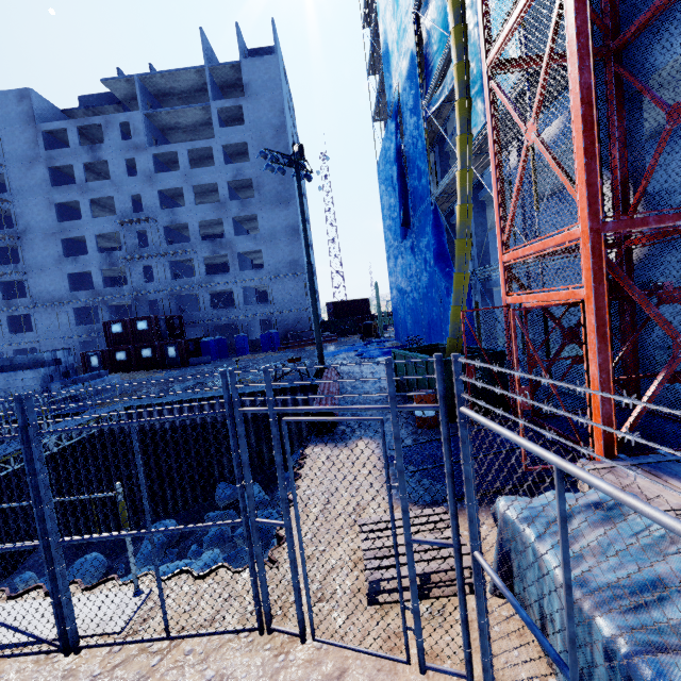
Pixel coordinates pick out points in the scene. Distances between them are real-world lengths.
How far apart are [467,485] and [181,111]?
49.1m

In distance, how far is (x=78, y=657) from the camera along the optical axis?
3.47m

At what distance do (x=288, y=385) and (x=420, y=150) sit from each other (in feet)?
42.8

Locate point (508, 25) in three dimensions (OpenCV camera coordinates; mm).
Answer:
(3026, -5697, 6148)

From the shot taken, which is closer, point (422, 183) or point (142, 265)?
point (422, 183)

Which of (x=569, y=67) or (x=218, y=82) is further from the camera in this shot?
(x=218, y=82)

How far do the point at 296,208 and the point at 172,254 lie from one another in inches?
597

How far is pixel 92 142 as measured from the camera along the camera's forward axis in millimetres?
42531

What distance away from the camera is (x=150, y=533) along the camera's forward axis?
338cm

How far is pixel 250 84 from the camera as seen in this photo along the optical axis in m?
37.9

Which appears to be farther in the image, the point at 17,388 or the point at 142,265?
the point at 142,265

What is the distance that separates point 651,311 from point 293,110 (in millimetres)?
60891

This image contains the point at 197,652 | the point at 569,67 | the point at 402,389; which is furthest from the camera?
the point at 402,389

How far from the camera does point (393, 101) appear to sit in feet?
70.2

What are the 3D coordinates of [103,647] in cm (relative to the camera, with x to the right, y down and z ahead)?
(-246, 319, 354)

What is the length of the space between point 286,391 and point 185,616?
12.5m

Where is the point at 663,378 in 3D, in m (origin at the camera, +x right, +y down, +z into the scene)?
(4.71, 0.55, 4.96)

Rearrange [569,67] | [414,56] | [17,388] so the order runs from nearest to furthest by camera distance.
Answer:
1. [569,67]
2. [414,56]
3. [17,388]

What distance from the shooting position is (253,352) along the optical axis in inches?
1555

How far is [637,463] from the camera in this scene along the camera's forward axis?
13.9 feet

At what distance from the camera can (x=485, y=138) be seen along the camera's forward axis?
1066 cm

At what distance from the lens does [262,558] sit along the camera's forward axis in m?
3.42

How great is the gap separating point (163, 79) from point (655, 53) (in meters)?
48.3
